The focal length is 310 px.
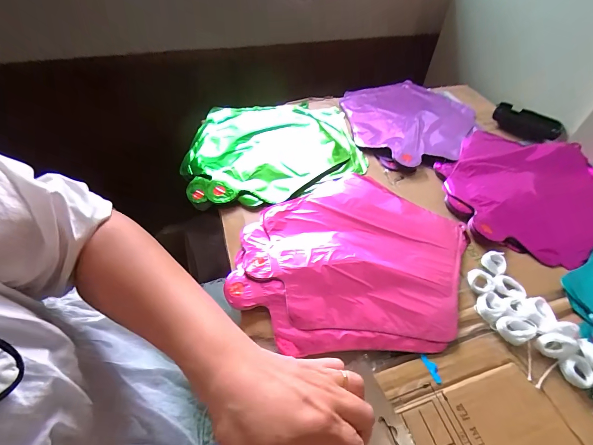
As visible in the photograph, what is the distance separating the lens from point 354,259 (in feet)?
1.149

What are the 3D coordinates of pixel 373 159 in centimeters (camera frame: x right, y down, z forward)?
(12.3, -10.0, 49.1)

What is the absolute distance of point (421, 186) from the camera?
17.76 inches

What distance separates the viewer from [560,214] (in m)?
0.427

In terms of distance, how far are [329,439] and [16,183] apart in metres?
0.283

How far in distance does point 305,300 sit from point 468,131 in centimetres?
46.5

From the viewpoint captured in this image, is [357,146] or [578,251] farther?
[357,146]

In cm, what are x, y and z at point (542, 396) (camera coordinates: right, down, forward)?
(21.9, 15.5, 27.4)

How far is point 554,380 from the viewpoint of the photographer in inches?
11.07

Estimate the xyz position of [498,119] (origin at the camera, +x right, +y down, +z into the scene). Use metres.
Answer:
(0.388, -0.199, 0.592)

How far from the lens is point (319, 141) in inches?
20.06

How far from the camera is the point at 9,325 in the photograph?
0.642 feet

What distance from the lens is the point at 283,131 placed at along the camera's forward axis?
0.528 metres

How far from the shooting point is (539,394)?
10.82 inches

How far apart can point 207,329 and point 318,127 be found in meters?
0.399

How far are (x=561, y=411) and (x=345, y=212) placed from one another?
277mm

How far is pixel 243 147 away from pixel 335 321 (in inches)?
12.36

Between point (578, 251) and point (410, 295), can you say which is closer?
point (410, 295)

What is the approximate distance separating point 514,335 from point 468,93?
1.958 ft

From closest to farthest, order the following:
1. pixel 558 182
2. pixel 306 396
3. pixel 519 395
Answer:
pixel 306 396
pixel 519 395
pixel 558 182

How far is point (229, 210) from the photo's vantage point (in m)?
0.413

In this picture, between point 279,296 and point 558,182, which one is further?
point 558,182

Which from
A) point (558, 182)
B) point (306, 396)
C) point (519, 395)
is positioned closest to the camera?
point (306, 396)
